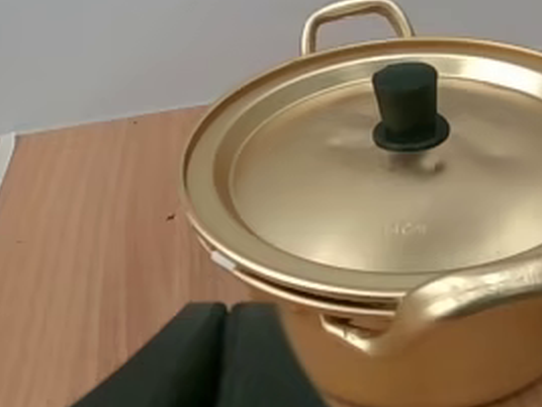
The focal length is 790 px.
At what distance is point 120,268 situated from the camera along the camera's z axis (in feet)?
1.24

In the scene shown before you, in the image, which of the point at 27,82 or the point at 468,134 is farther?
the point at 27,82

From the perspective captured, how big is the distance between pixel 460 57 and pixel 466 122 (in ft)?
0.20

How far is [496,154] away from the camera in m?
0.27

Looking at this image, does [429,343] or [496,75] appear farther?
[496,75]

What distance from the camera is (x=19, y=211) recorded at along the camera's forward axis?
1.408 feet

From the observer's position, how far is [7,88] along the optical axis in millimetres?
486

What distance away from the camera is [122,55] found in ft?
1.57

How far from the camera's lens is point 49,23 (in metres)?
0.46

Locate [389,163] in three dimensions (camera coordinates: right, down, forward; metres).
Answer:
(0.041, -0.014, 0.272)

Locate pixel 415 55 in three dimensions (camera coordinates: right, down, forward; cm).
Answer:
(6.4, -6.5, 34.2)

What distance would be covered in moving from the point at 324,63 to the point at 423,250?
13.1cm

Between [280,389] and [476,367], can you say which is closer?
[280,389]

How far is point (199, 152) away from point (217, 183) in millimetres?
22

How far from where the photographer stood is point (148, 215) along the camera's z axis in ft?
1.34

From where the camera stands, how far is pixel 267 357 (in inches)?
4.15

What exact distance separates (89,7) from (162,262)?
173mm

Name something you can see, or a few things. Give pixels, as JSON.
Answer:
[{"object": "pot", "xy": [417, 278]}]
